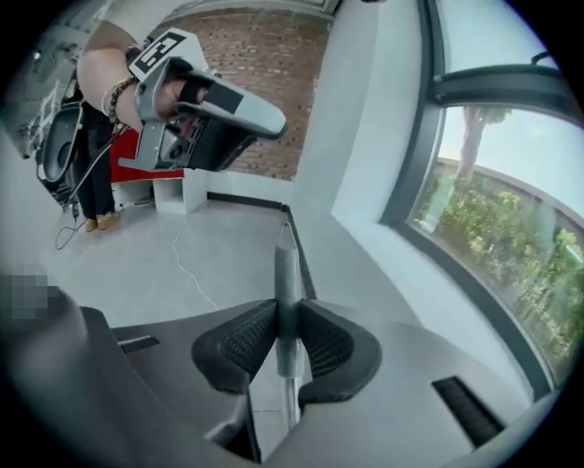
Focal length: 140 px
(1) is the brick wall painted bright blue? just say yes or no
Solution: no
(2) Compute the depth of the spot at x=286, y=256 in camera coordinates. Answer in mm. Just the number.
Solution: 103
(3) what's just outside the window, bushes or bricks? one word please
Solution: bushes
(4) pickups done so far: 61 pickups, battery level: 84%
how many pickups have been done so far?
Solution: 61 pickups have been done so far.
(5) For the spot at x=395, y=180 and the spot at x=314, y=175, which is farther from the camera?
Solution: spot at x=314, y=175
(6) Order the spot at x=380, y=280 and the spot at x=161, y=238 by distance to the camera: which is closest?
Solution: spot at x=380, y=280
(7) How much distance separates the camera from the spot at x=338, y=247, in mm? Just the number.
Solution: 419
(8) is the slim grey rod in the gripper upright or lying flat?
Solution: the slim grey rod is upright.
